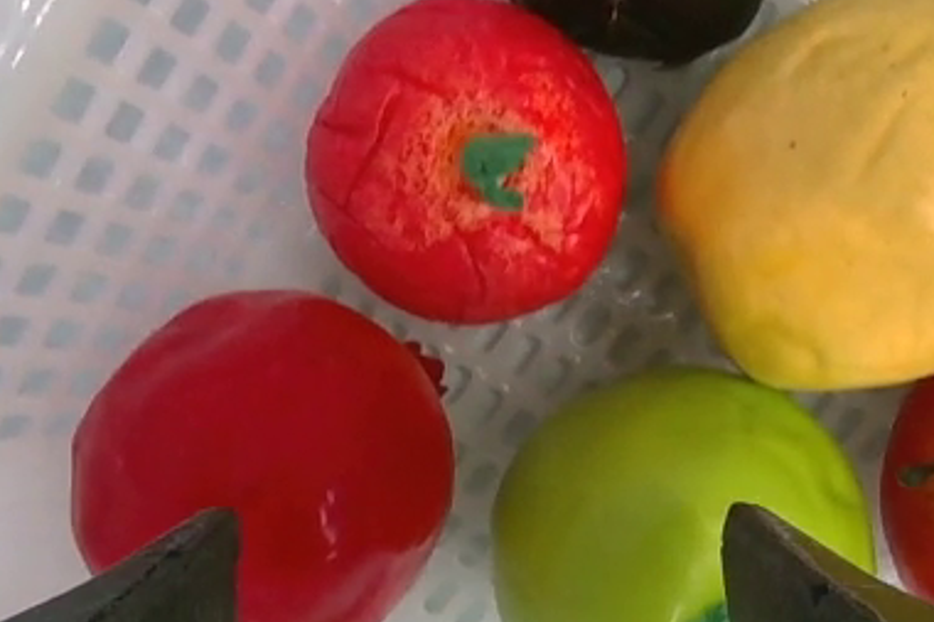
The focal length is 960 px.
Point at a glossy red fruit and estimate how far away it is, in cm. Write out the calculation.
Position in the image: (266, 468)
Edges: (122, 366), (417, 574)
Apparent size = sqrt((417 - 122)^2 + (574 - 366)^2) = 361 px
Physical size: about 6.8 cm
Depth = focal length * physical size / apparent size = 960 * 6.8 / 361 = 18.1 cm
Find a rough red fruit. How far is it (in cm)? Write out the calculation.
Position in the image: (465, 158)
Edges: (400, 305), (542, 21)
Apparent size = sqrt((542 - 400)^2 + (305 - 21)^2) = 318 px
Physical size: about 5.8 cm
Depth = focal length * physical size / apparent size = 960 * 5.8 / 318 = 17.5 cm
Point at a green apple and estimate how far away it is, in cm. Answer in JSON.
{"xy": [682, 559], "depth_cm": 16.8}
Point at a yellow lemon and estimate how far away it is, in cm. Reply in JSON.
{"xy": [890, 175], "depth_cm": 16.3}
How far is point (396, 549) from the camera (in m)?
0.179
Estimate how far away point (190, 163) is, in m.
0.180
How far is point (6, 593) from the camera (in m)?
0.185
